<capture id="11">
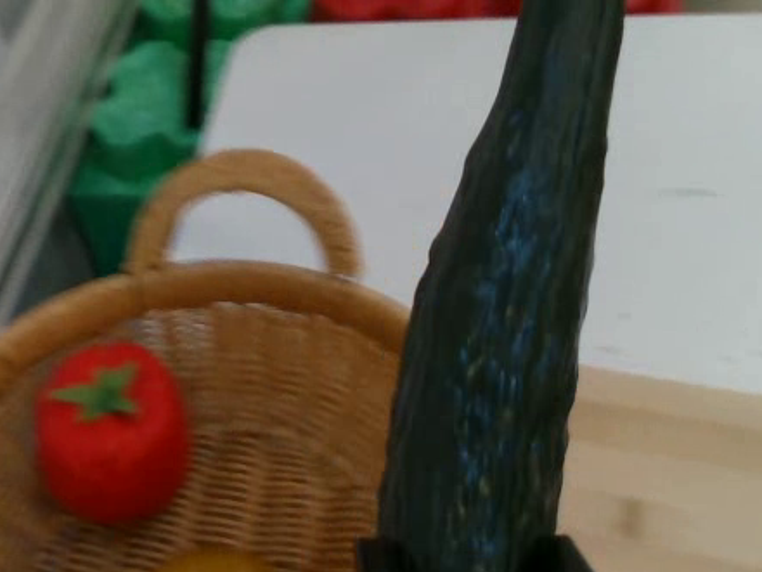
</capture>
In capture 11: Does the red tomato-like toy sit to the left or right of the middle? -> left
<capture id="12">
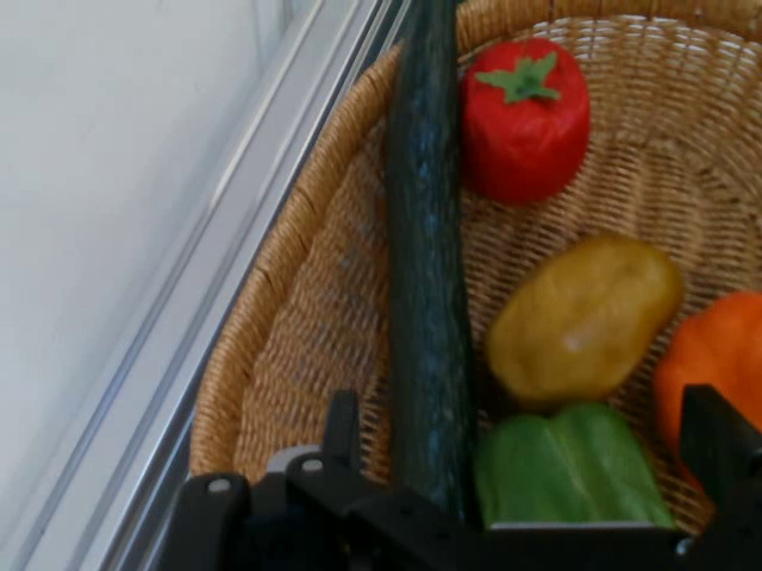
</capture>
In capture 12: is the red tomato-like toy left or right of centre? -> right
